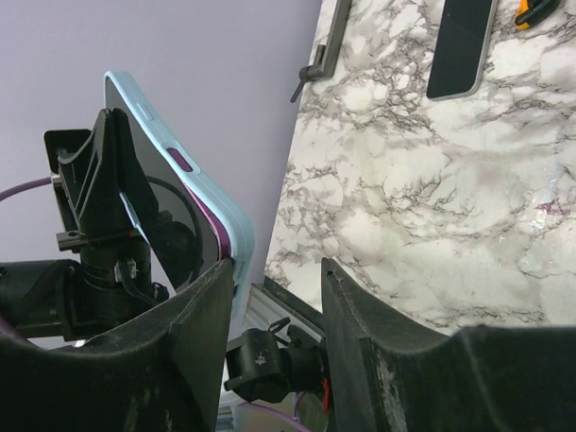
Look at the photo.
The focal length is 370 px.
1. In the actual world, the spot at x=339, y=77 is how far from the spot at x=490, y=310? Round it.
around 46 cm
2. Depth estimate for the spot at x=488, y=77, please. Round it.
around 40 cm
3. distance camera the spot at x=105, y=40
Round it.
around 63 cm
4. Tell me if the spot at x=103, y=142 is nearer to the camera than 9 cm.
no
